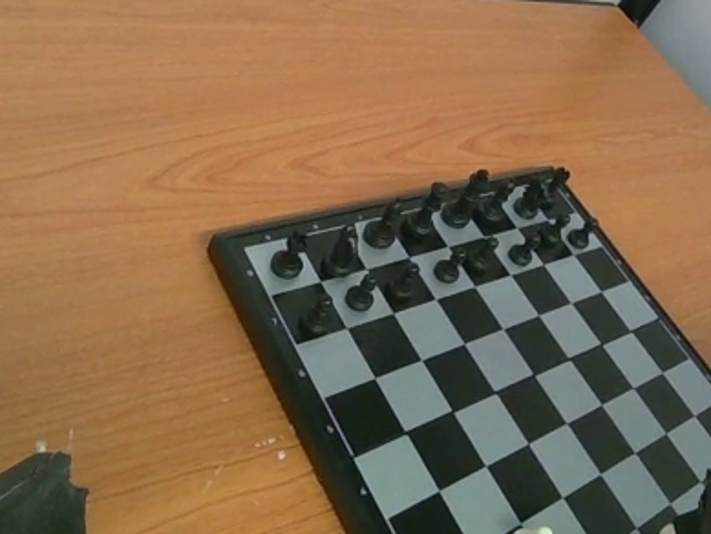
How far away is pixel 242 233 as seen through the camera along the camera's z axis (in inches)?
15.86

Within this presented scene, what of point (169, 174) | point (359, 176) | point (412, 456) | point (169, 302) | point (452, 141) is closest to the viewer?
point (412, 456)

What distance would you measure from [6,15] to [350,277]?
0.927ft

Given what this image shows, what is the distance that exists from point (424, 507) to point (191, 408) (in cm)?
12.1

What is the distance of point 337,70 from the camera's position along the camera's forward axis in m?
0.547

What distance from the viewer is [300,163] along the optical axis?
473 mm

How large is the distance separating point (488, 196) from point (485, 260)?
0.224 ft

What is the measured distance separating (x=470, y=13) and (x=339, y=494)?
499mm

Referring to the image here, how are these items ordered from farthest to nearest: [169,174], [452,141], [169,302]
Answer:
1. [452,141]
2. [169,174]
3. [169,302]

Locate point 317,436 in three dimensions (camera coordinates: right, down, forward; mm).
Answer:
(-18, 81, 347)

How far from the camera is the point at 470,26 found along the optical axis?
2.164 ft

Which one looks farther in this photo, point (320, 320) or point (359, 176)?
point (359, 176)

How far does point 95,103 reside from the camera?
44.3cm

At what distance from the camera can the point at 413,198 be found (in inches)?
18.39

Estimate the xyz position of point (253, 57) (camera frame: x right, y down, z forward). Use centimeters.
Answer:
(-7.5, -15.3, 52.1)

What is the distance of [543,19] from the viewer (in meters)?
0.719

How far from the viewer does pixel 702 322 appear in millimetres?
518

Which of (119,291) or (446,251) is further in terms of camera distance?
(446,251)

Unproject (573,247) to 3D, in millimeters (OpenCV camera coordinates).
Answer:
(152, -13, 493)

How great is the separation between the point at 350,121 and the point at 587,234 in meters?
0.187

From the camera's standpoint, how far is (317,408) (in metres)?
0.354

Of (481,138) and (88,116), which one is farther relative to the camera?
(481,138)

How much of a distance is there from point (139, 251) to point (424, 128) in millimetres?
246
